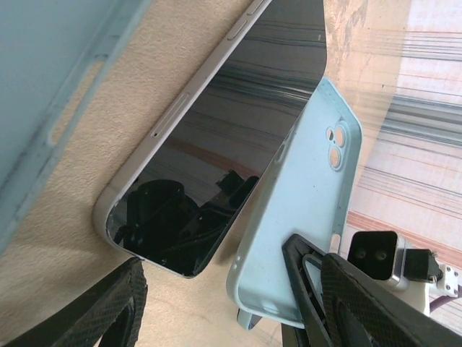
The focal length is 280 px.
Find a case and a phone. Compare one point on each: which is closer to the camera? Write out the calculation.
Case: pixel (305, 186), depth ≈ 18.0 cm
Phone: pixel (167, 210), depth ≈ 10.2 cm
Depths: 10.2 < 18.0
Closer: phone
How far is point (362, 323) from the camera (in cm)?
6.6
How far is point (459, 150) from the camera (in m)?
0.556
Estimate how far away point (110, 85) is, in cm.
7.5
